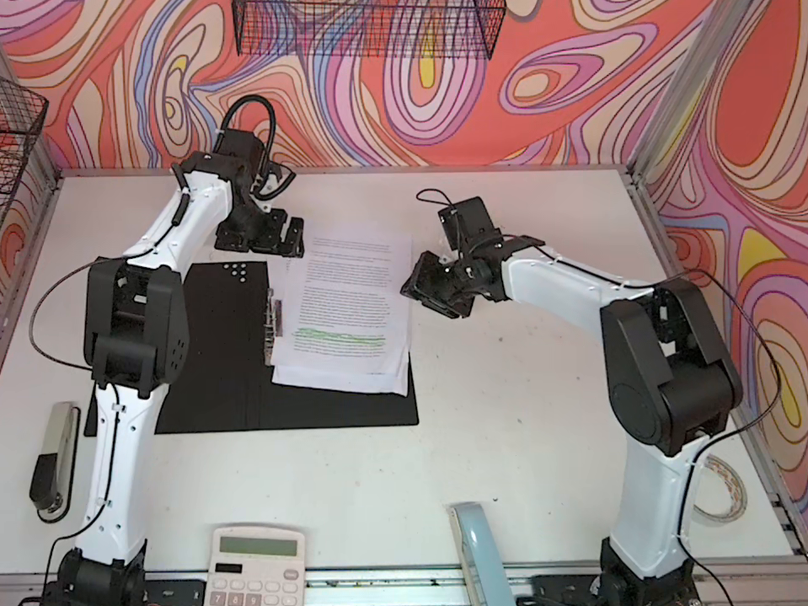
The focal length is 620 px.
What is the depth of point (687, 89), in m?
1.118
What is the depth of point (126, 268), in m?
0.632
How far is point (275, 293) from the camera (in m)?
1.043
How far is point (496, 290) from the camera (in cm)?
75.1
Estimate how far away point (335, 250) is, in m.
1.115
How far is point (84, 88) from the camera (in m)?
1.127
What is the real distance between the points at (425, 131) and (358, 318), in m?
0.422
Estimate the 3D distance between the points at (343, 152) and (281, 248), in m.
0.383
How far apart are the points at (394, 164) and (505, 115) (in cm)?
23.8
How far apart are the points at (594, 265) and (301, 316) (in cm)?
53.2
